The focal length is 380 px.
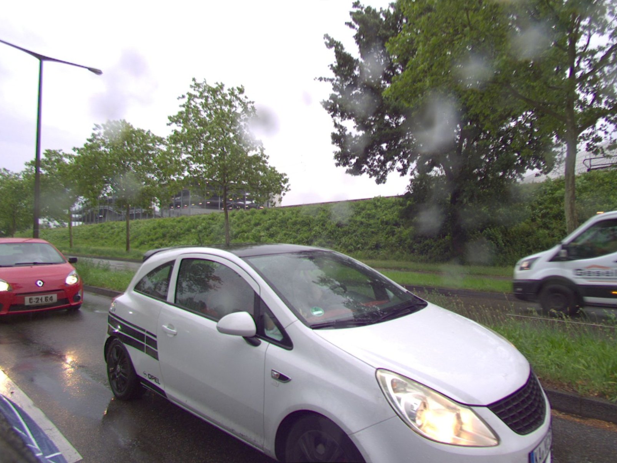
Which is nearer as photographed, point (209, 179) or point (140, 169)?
point (209, 179)

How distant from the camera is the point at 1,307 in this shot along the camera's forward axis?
22.8 feet

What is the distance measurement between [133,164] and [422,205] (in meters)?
26.1

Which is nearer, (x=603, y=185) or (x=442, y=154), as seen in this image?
(x=442, y=154)

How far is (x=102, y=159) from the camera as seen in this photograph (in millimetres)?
32837

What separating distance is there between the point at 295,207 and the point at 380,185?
27.0m

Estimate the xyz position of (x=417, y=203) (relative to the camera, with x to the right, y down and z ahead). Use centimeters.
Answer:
(683, -167, 2379)

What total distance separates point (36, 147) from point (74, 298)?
48.7 feet

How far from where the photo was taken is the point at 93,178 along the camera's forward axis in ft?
107

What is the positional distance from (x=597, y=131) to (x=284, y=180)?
16.2 meters

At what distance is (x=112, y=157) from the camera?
31911mm

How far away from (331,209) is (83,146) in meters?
23.2

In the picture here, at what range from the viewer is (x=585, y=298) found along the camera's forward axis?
730 cm

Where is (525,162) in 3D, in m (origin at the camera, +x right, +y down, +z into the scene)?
(11.04, -3.41, 19.02)

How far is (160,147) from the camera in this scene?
115ft

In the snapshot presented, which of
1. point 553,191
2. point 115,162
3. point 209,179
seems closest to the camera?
point 209,179

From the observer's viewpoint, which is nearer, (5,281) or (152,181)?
(5,281)

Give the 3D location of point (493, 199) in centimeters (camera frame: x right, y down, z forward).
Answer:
(1086, -182, 2207)

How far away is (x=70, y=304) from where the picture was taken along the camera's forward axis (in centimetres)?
769

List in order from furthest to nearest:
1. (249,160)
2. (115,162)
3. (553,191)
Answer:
(115,162) → (553,191) → (249,160)

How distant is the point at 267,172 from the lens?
2263 cm

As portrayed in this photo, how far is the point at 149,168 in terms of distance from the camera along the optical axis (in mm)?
35682

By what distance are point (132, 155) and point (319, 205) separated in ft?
62.4
